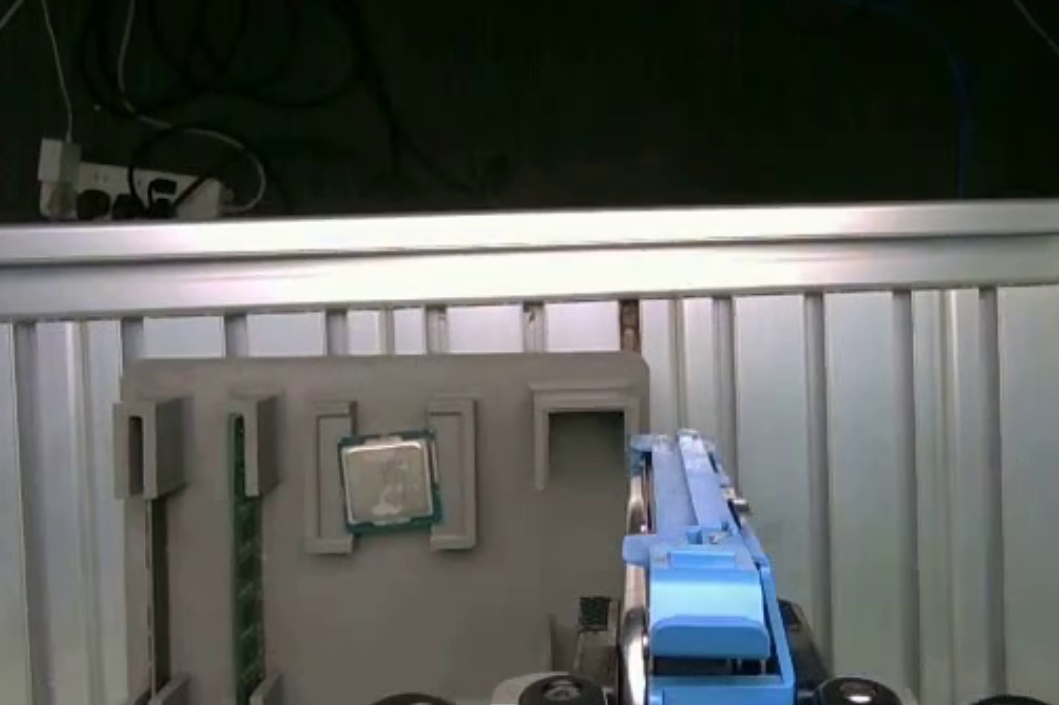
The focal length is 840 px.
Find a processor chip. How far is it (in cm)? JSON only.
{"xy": [391, 478], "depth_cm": 32.1}
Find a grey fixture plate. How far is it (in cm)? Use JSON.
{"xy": [496, 619], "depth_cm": 33.8}
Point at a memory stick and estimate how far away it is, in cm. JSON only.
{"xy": [243, 577], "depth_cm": 31.0}
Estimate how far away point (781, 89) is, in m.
1.21
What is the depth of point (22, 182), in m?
1.10
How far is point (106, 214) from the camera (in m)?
1.08
